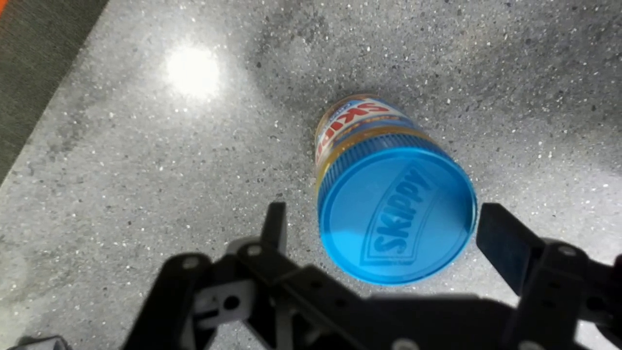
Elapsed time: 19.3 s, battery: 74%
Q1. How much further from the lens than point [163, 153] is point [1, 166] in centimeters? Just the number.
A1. 101.4

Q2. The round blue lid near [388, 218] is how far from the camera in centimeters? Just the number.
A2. 15.8

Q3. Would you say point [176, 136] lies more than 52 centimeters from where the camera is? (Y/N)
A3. N

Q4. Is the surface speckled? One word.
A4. Yes

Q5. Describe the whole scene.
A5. A Skippy jar with a blue lid is on a speckled grey surface, seen from above. Black gripper fingers reach in from the bottom of the view, on either side of the jar. A bright light reflection shows on the surface, and a darker area fills the upper left corner.

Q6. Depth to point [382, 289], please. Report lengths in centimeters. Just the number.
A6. 33.7

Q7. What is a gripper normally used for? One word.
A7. Grasping

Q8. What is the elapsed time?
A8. The elapsed time is 19.3 s.

